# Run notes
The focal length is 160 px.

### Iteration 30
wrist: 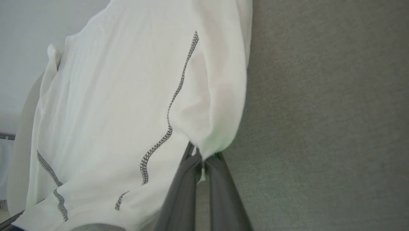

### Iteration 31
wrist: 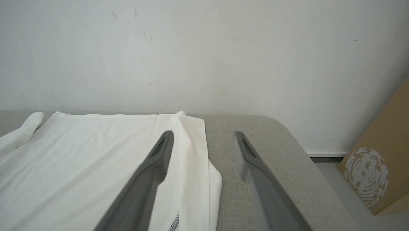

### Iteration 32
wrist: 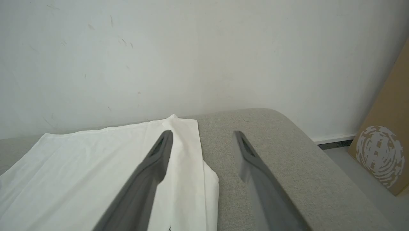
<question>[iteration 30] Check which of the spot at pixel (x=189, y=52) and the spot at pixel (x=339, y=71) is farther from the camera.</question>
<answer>the spot at pixel (x=189, y=52)</answer>
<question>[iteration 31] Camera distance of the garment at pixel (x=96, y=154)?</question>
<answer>31.4 centimetres</answer>
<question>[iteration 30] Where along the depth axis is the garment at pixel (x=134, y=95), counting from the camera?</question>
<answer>19.8 centimetres</answer>
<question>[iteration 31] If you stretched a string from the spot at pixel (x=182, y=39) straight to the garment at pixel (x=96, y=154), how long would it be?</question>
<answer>38.0 centimetres</answer>
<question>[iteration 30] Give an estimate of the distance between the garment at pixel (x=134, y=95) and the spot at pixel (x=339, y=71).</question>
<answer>20.5 centimetres</answer>
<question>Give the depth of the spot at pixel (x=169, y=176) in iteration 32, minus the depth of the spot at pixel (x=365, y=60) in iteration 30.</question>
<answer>16.5 centimetres</answer>
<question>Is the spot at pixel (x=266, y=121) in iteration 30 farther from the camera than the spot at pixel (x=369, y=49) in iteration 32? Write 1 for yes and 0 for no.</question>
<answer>0</answer>
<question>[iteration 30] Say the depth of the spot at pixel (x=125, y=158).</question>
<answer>17.3 centimetres</answer>
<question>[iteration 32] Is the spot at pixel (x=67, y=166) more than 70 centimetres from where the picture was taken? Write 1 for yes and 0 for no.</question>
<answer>0</answer>
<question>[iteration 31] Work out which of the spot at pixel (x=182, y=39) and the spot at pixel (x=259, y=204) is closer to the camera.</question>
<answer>the spot at pixel (x=259, y=204)</answer>
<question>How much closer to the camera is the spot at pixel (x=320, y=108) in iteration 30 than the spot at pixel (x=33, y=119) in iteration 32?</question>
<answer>45.1 centimetres</answer>
